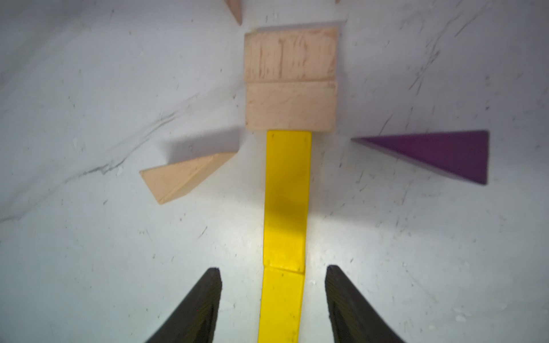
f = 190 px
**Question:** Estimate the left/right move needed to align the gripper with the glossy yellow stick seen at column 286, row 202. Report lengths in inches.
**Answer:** 0.4 inches right

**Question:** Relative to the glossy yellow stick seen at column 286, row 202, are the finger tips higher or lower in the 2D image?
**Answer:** lower

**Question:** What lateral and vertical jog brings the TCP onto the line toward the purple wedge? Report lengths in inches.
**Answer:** 3.4 inches right; 2.0 inches up

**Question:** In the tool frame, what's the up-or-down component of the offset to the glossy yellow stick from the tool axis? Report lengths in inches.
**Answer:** 0.3 inches up

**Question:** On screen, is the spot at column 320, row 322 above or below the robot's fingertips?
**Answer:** below

